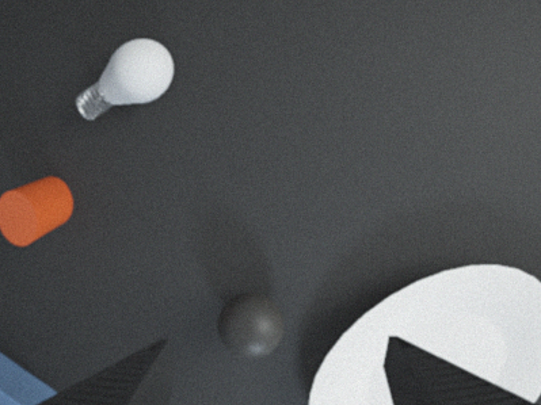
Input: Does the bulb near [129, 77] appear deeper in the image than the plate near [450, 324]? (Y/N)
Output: N
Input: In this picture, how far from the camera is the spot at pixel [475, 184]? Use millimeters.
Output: Roughly 193mm from the viewpoint.
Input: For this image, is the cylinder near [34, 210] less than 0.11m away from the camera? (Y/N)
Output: N
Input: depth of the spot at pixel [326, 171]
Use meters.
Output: I'd say 0.196m.
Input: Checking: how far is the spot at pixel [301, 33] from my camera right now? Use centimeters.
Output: Looks like 17.8cm.
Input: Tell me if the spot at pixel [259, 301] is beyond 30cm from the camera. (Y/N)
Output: N
